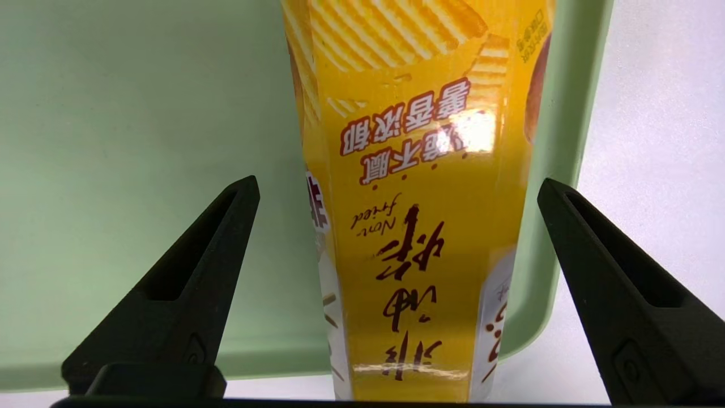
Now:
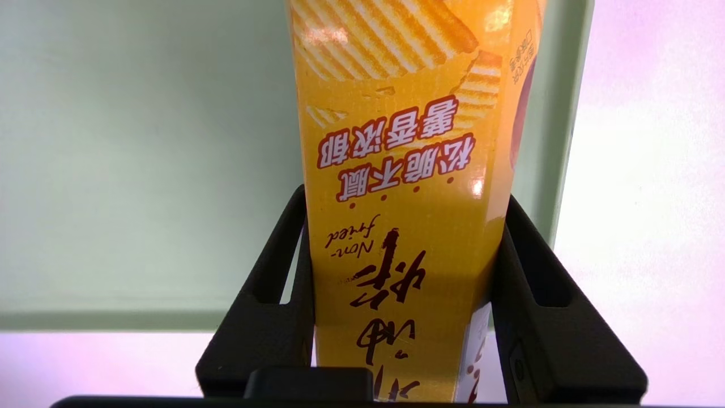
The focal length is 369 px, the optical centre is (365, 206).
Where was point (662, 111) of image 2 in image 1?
[674, 145]
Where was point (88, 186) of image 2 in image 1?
[26, 242]
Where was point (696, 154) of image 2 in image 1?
[706, 187]
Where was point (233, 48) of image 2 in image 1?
[197, 84]
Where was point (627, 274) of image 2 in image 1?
hidden
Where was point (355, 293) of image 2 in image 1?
moved
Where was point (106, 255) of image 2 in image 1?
[55, 317]
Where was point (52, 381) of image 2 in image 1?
out of view
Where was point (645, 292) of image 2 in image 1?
hidden
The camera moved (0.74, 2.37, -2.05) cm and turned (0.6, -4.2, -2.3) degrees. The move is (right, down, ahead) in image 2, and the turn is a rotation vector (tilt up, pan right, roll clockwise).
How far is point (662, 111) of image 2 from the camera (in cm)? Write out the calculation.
In image 1: (674, 145)
Lens distortion: small
With the camera's turn undone = (674, 145) rotated by (-0.6, 4.2, 2.3) degrees = (725, 159)
Shift in x = 725 - 662 = 63 px
Pixels from centre = 725 - 365 = 360 px
Depth = (focal length * move right - pixels from centre * move ahead) / shift = (369 * 0.74 - 360 * (-2.05)) / 63 = (273.06 - (-738)) / 63 = 1011.06 / 63 = 16.0 cm
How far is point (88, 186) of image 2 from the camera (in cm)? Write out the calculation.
In image 1: (26, 242)
Lens distortion: small
With the camera's turn undone = (26, 242) rotated by (-0.6, 4.2, 2.3) degrees = (71, 231)
Shift in y = 231 - 186 = 45 px
Pixels from centre = 231 - 206 = 25 px
Depth = (focal length * move down - pixels from centre * move ahead) / shift = (369 * 2.37 - 25 * (-2.05)) / 45 = (874.53 - (-51.25)) / 45 = 925.78 / 45 = 20.6 cm
